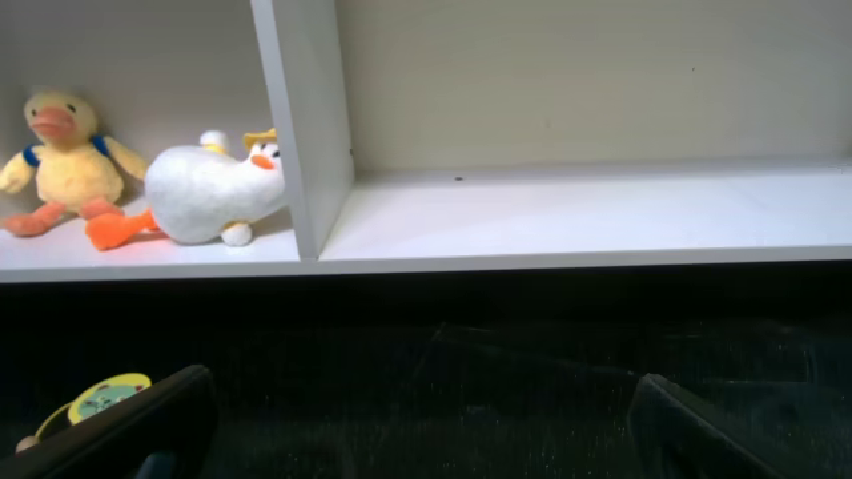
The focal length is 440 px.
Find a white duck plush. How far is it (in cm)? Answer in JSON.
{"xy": [211, 193], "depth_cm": 32.4}
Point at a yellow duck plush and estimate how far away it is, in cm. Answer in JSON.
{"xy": [77, 180], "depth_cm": 38.4}
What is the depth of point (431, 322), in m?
0.397
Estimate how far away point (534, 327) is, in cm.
38.4
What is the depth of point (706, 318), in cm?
37.7
